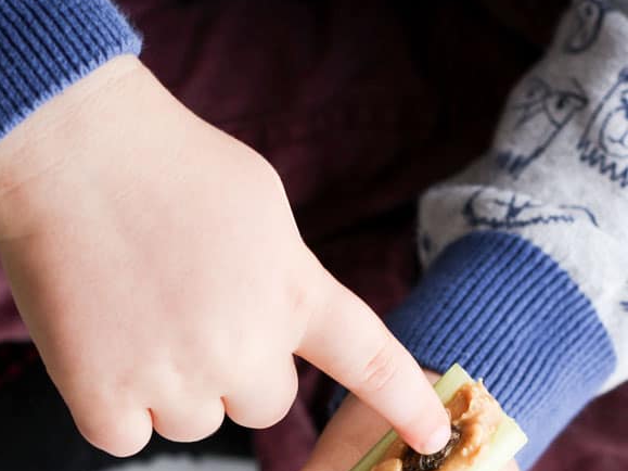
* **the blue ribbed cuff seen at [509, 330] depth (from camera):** 41.6 centimetres
